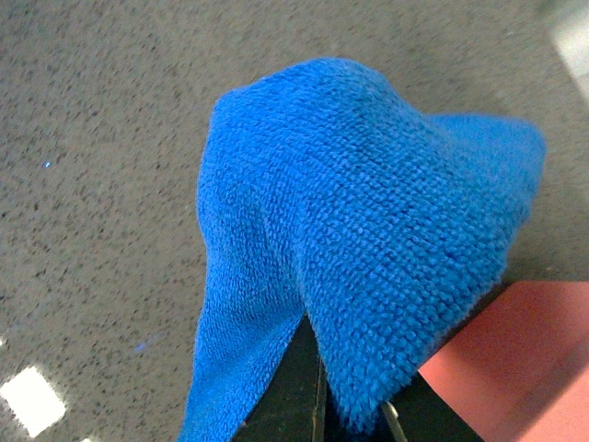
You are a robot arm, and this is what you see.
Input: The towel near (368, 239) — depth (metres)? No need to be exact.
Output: 0.07 m.
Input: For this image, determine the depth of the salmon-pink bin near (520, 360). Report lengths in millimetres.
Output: Roughly 192 mm.
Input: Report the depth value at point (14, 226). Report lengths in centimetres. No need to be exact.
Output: 21 cm from the camera.
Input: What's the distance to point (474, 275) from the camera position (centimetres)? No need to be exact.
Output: That's 6 cm.
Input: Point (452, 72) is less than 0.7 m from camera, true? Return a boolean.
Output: True
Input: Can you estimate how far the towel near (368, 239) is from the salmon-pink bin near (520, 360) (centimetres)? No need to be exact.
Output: It's about 18 cm.
